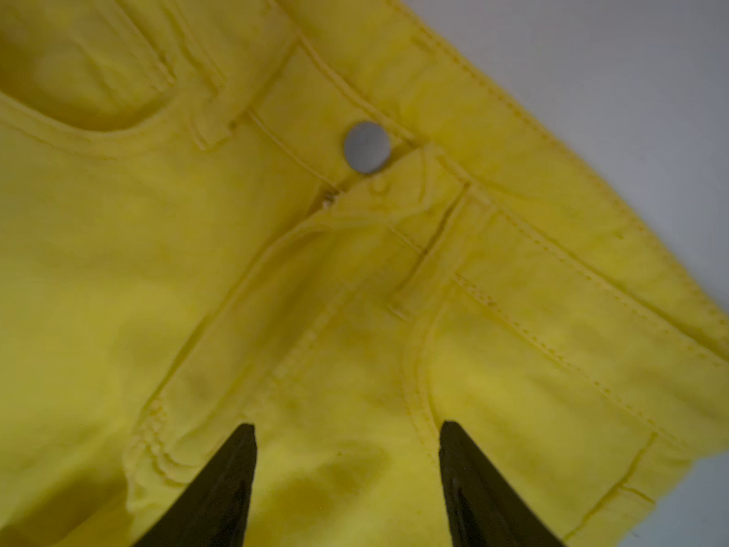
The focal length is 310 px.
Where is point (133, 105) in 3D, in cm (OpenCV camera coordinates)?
(-8.4, -5.7, 10.4)

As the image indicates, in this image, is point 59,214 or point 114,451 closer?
point 59,214

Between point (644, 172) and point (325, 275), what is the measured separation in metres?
0.122

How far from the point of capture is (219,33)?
10.3 centimetres

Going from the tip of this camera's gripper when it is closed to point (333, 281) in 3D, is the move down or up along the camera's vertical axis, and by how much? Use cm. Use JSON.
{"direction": "up", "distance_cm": 4.5}

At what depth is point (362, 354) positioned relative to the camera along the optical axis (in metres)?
0.128

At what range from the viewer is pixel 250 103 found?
10.8cm

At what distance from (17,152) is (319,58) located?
0.366 feet

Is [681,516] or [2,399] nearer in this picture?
[2,399]

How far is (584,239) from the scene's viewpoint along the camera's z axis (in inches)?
4.78

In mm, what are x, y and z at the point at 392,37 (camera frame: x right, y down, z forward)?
(10, -81, 111)

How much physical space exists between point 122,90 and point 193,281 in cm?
6.9

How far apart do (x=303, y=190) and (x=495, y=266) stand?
8.1cm

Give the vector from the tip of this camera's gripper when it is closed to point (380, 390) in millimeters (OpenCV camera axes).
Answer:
(14, -2, 35)

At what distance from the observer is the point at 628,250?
120 millimetres

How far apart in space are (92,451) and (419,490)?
140 millimetres

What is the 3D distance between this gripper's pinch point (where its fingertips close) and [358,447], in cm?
4.4

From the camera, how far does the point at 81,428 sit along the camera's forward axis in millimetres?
121

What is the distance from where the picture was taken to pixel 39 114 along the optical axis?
0.099 m

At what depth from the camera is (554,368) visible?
12.8 cm

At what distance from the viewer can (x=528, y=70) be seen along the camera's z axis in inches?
4.57

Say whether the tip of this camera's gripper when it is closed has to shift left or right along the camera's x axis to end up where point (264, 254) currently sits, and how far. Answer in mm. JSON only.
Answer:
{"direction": "left", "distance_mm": 32}

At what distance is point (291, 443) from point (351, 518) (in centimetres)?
4.3

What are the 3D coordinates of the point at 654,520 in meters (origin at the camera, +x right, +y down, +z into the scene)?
(0.119, 0.095, 0.137)
